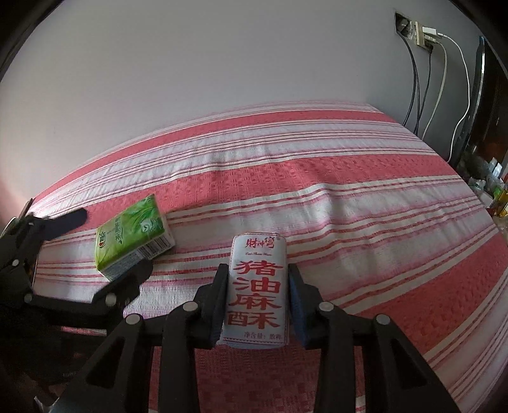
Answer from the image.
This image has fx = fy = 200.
* **the red-and-white snack pack at (256,306) camera range:** 4in
* **the green tissue pack at (138,234) camera depth:** 5in
